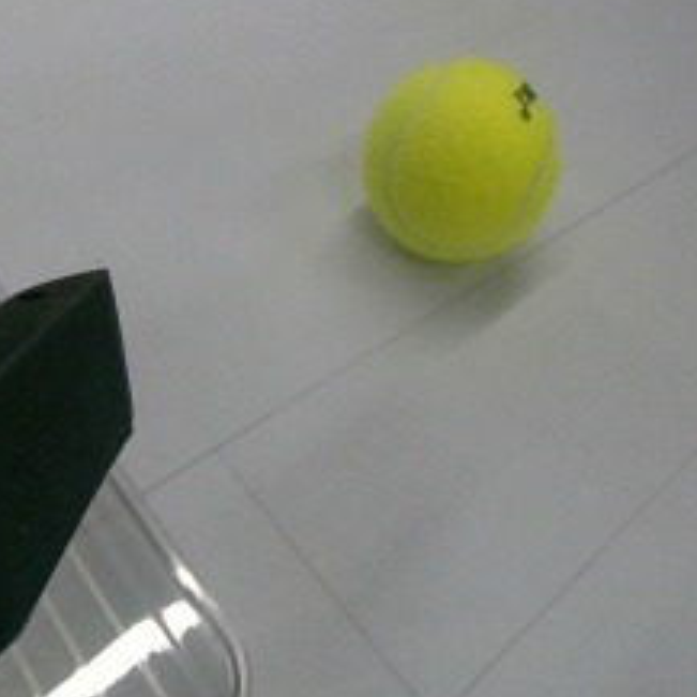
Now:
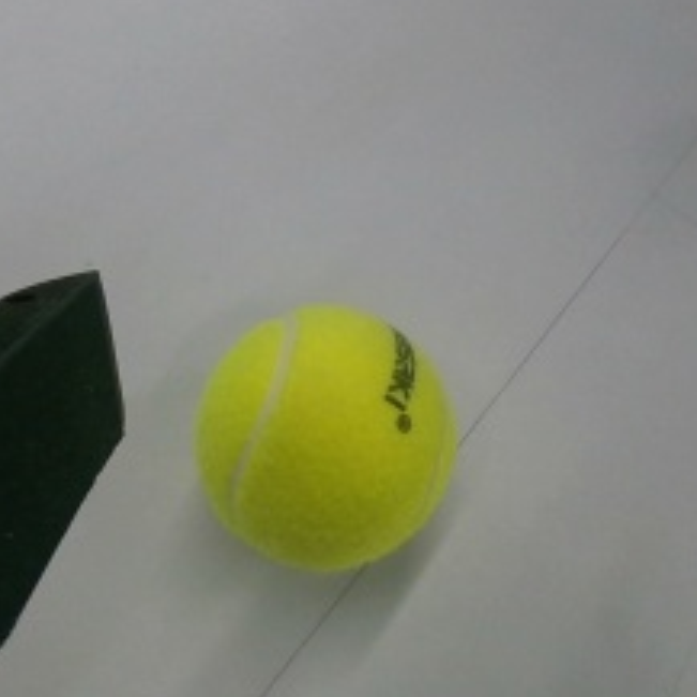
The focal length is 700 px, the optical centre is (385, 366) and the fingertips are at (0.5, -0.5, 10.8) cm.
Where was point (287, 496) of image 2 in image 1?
[434, 143]
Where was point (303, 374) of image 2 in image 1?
[451, 78]
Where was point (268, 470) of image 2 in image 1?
[422, 126]
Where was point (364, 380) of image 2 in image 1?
[500, 81]
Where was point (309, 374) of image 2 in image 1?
[456, 77]
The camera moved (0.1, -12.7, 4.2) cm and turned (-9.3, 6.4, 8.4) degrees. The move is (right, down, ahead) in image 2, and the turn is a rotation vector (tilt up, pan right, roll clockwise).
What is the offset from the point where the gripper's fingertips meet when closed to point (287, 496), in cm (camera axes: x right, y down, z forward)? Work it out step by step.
In image 1: (434, 143)
Lens distortion: small
With the camera's turn undone = (434, 143) rotated by (9.3, -6.4, -8.4) degrees = (312, 10)
Disparity in y = 10 - 496 = -486 px
Pixels from centre = 10 - 366 = -356 px
Depth = (focal length * move down - pixels from centre * move ahead) / disparity = (700 * (-12.7) - (-356) * 4.2) / (-486) = (-8890 - (-1495.2)) / (-486) = -7394.8 / (-486) = 15.2 cm
Right of the camera = (x - centre x) * depth / focal length = (287 - 385) * 15.2 / 700 = -2.1 cm
Down from the camera = (y - centre y) * depth / focal length = (496 - 366) * 15.2 / 700 = 2.8 cm
Offset = (right, down, depth) - fingertips = (-2.1, 2.8, 15.2) - (0.5, -0.5, 10.8) = (-2.6, 3.3, 4.4) cm
Is that point where the fingertips would close? no
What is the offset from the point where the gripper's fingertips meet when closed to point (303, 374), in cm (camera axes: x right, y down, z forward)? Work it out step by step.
In image 1: (451, 78)
Lens distortion: small
With the camera's turn undone = (451, 78) rotated by (9.3, -6.4, -8.4) degrees = (320, -66)
Disparity in y = -66 - 374 = -440 px
Pixels from centre = -66 - 366 = -432 px
Depth = (focal length * move down - pixels from centre * move ahead) / disparity = (700 * (-12.7) - (-432) * 4.2) / (-440) = (-8890 - (-1814.4)) / (-440) = -7075.6 / (-440) = 16.1 cm
Right of the camera = (x - centre x) * depth / focal length = (303 - 385) * 16.1 / 700 = -1.9 cm
Down from the camera = (y - centre y) * depth / focal length = (374 - 366) * 16.1 / 700 = 0.2 cm
Offset = (right, down, depth) - fingertips = (-1.9, 0.2, 16.1) - (0.5, -0.5, 10.8) = (-2.4, 0.7, 5.3) cm
Is that point where the fingertips would close? no
